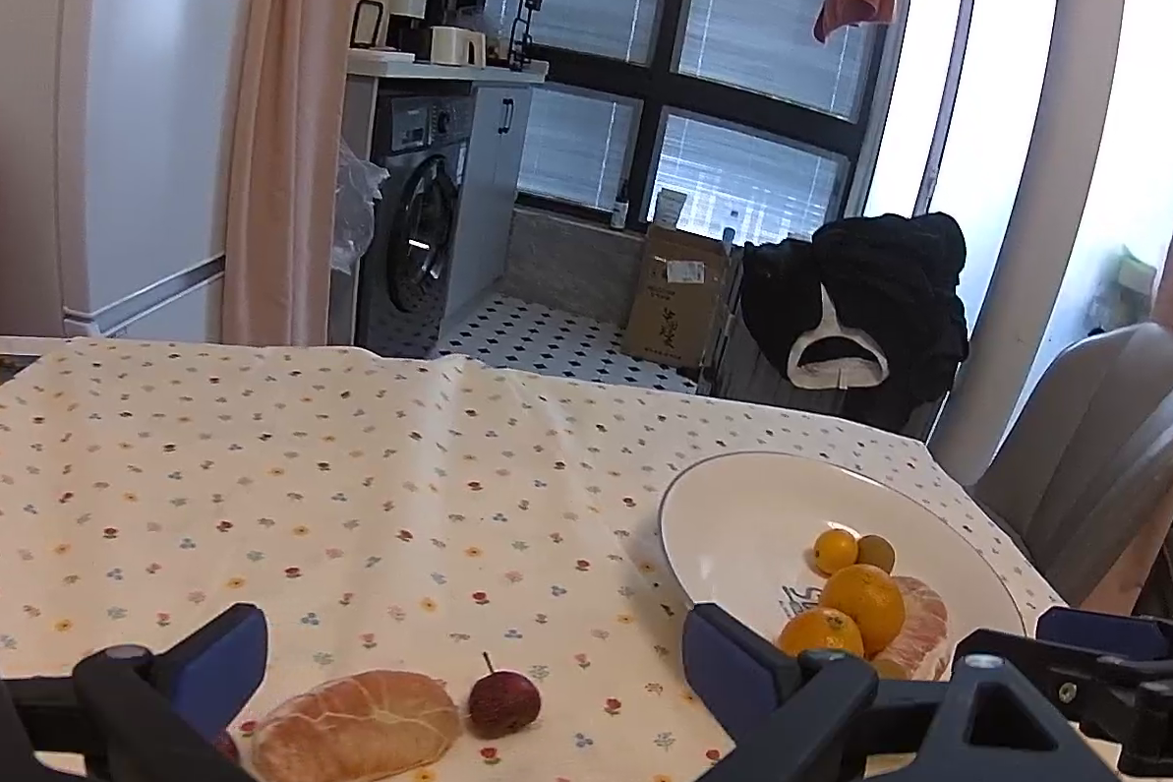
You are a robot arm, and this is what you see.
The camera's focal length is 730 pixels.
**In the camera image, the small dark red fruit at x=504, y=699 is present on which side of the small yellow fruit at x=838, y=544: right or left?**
Left

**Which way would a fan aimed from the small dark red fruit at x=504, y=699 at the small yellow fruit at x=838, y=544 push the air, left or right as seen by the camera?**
Right

